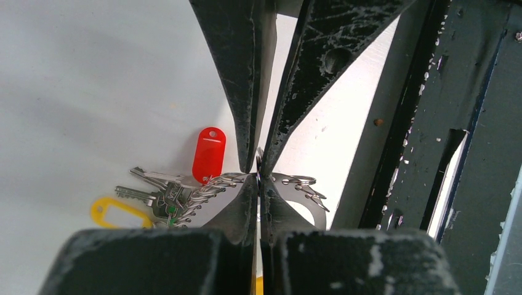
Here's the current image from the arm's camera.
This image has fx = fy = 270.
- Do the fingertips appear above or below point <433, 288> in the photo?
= above
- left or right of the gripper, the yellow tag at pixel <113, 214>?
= left
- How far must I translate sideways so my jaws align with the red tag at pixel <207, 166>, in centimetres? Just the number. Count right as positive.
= -4.2
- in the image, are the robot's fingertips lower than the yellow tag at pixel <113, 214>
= no
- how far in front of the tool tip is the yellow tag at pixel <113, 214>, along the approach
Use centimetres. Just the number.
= 1.2
